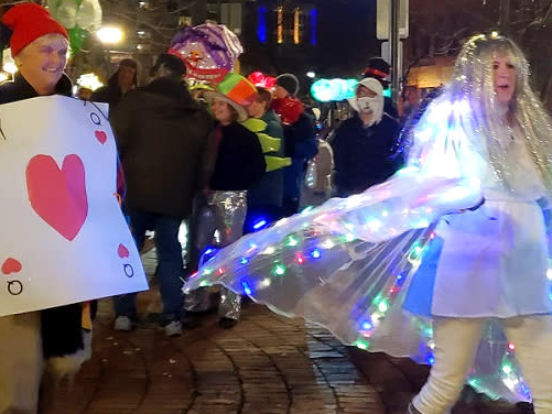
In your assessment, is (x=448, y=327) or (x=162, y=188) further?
(x=162, y=188)

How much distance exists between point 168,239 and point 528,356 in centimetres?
383

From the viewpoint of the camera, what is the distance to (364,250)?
14.4 feet

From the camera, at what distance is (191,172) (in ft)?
23.0

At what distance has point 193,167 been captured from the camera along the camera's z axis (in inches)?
277

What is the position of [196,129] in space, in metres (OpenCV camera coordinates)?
(-0.54, -0.53, 7.03)

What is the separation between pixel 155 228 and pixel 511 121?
3.84m

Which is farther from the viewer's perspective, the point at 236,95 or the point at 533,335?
the point at 236,95

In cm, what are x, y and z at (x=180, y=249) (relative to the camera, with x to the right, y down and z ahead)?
(-67, 30, 732)

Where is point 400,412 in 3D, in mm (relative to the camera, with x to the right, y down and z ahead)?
(652, 1074, 5355)

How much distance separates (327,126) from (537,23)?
12.7 meters

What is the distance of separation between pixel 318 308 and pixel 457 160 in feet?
3.64

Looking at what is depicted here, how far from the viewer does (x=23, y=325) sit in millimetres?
4009

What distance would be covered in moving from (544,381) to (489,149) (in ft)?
2.89

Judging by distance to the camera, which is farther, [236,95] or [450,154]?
[236,95]

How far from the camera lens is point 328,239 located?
4.22m

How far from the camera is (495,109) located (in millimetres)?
3804

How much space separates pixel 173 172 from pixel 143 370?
4.60 ft

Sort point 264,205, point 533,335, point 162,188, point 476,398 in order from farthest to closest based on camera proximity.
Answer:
point 264,205
point 162,188
point 476,398
point 533,335

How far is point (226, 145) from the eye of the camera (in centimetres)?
735

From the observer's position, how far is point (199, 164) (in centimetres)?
707

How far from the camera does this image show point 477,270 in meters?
3.69

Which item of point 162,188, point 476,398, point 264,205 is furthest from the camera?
point 264,205
